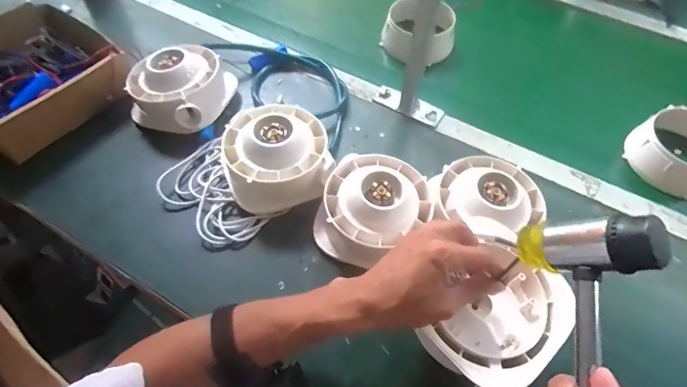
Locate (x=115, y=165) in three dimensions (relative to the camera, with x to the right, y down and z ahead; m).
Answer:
(-0.326, -0.039, 0.588)

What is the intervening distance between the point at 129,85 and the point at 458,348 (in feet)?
1.851

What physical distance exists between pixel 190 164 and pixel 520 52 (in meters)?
0.718

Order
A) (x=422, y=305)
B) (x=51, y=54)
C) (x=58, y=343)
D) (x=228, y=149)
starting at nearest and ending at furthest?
(x=422, y=305)
(x=228, y=149)
(x=51, y=54)
(x=58, y=343)

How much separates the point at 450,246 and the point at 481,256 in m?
0.028

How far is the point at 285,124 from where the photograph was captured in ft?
1.701

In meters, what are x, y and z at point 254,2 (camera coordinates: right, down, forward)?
(-0.201, -0.431, 0.929)

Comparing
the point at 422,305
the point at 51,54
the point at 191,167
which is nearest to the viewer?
the point at 422,305

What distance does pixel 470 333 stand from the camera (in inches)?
14.10

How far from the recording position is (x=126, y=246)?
521mm

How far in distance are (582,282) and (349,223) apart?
26.1 centimetres

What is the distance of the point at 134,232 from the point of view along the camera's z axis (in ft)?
1.739

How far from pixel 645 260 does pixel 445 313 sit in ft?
0.487

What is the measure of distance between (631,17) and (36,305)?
1.222 meters

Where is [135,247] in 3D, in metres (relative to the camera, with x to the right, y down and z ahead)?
(-0.265, 0.069, 0.521)

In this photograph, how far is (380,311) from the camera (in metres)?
0.329

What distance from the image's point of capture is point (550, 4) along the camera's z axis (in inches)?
33.20

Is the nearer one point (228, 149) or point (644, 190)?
point (228, 149)

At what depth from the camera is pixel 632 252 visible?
0.737ft

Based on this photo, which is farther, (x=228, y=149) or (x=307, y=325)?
(x=228, y=149)

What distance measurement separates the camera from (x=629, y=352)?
0.434 meters

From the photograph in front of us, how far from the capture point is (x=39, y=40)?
648 millimetres

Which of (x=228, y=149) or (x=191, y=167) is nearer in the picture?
(x=228, y=149)
